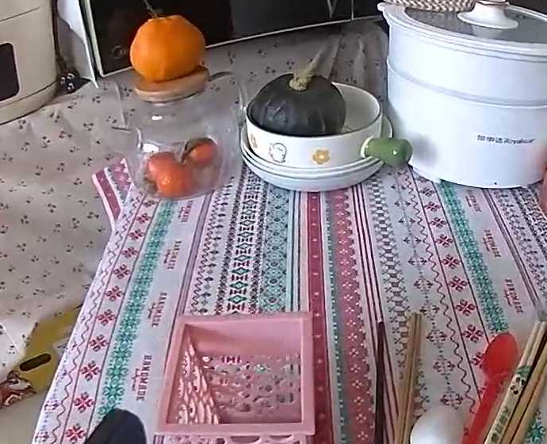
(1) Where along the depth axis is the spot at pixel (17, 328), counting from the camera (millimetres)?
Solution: about 605 mm
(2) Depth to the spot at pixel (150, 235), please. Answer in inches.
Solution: about 19.3 in
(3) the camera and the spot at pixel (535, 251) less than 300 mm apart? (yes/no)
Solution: no
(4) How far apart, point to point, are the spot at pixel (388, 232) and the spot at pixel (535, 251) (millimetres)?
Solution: about 147 mm
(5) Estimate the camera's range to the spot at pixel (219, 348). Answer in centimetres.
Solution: about 27.4 cm
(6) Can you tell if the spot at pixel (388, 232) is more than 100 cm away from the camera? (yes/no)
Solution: no
